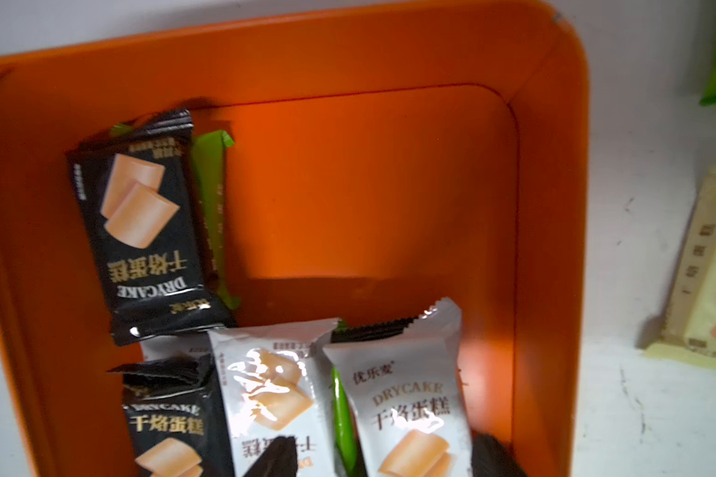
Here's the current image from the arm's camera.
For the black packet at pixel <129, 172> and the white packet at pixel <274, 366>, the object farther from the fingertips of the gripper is the black packet.
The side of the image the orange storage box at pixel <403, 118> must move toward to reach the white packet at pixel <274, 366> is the left.
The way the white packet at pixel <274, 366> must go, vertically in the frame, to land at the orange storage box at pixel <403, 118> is up.
